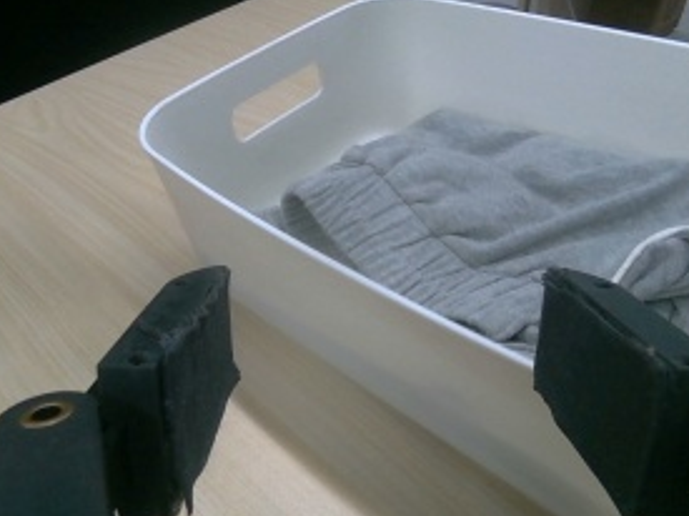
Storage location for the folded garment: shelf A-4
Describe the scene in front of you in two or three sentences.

A white open bin with rounded corners and a slot-shaped handle hole sits on a light wood-grain surface. Inside it lies a grey garment with a gathered elastic band and a pale cord. Two dark gripper fingers reach in from the bottom of the view, and the top left corner is dark.

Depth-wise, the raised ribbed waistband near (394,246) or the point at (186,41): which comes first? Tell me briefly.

The raised ribbed waistband near (394,246).

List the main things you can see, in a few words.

White bin, grey garment, wood-grain surface, dark gripper fingers

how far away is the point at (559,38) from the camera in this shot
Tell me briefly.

Close to 29 centimetres.

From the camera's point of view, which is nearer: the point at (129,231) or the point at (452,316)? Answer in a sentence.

The point at (452,316) is nearer the lens.

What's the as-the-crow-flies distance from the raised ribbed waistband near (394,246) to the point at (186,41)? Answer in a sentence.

It's about 41 centimetres.

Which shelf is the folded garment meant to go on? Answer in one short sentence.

It should go on shelf A-4.

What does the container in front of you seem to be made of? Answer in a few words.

Smooth, probably plastic

